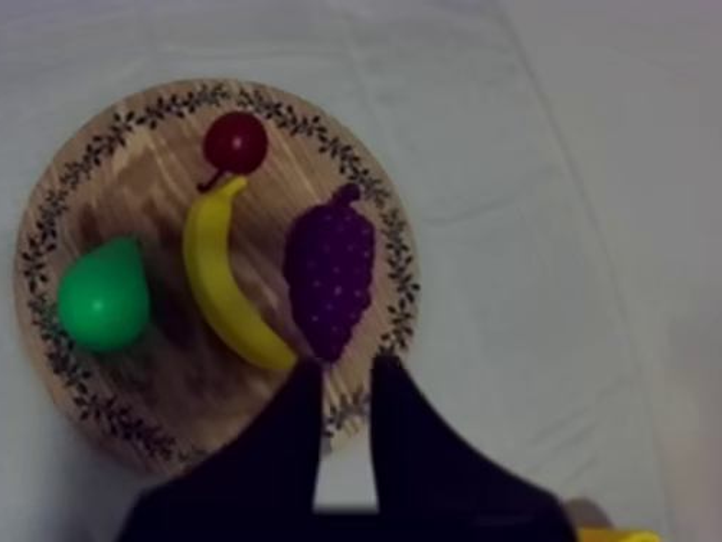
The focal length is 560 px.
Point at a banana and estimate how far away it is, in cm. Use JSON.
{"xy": [234, 319], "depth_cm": 36.3}
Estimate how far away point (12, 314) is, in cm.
33.3
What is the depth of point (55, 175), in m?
0.353
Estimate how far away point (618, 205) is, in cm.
52.4
